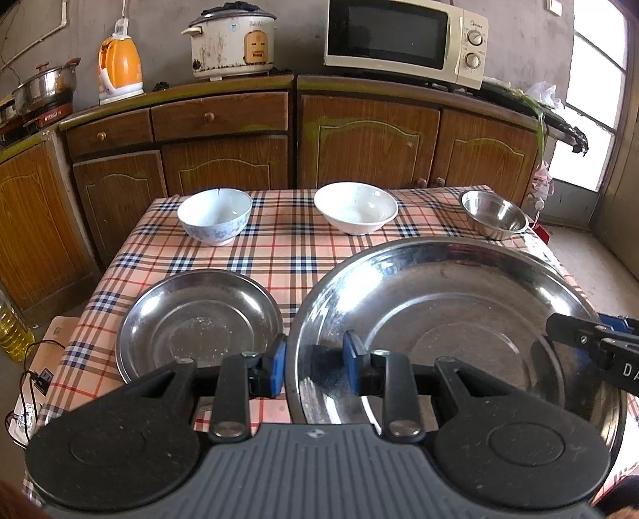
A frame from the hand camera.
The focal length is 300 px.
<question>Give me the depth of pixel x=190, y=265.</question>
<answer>Maybe 46.3 cm.</answer>
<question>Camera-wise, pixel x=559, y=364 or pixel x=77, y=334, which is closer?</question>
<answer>pixel x=559, y=364</answer>
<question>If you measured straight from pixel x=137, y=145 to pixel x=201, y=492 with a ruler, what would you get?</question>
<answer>Straight line: 92.6 cm.</answer>
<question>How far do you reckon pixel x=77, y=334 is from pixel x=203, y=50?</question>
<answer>My estimate is 83.9 cm.</answer>
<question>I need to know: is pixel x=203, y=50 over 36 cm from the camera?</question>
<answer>yep</answer>
